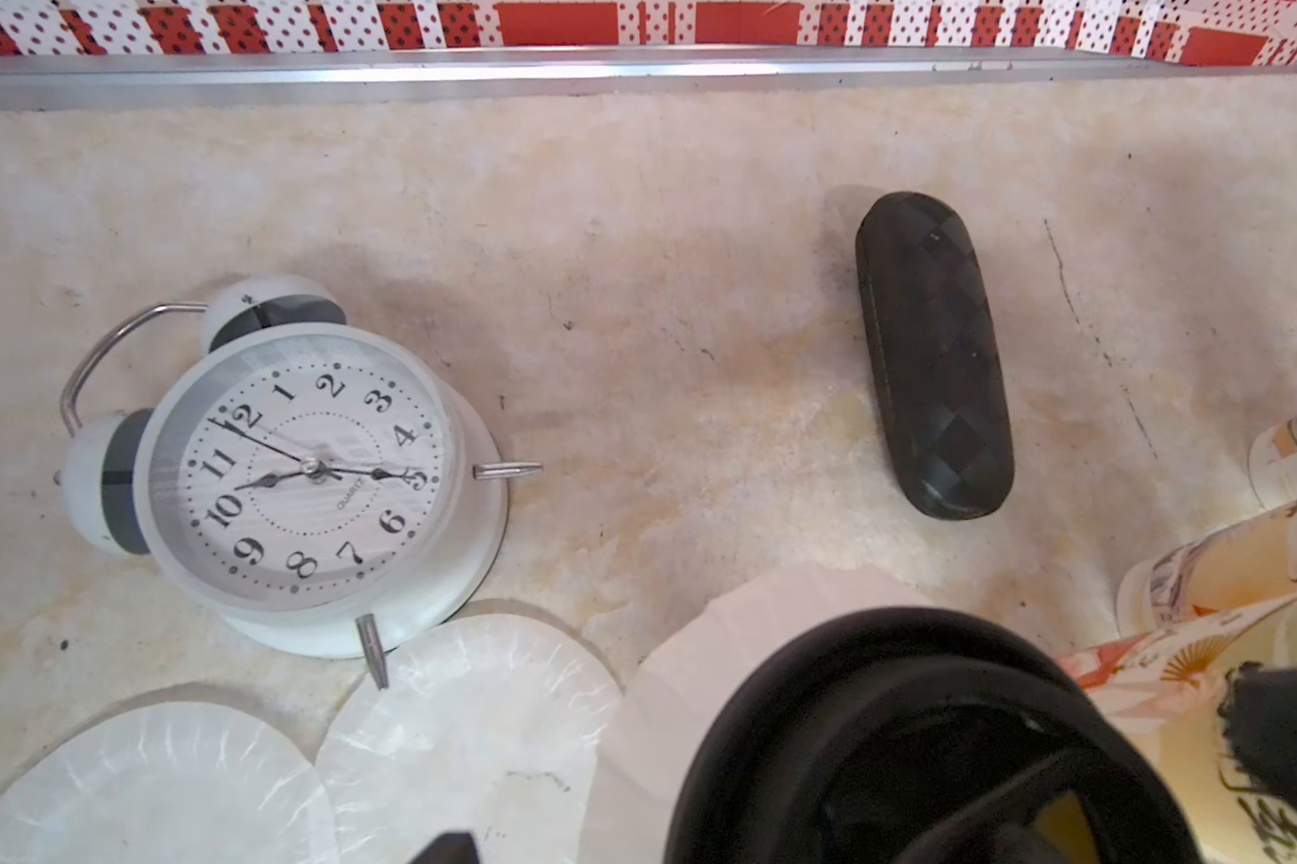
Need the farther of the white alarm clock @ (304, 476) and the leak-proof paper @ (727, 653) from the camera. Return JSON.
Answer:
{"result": "white alarm clock"}
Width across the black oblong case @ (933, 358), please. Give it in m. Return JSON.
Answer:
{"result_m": 0.062}
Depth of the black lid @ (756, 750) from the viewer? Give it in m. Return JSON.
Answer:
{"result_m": 0.097}
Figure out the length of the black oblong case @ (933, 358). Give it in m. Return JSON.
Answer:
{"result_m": 0.160}
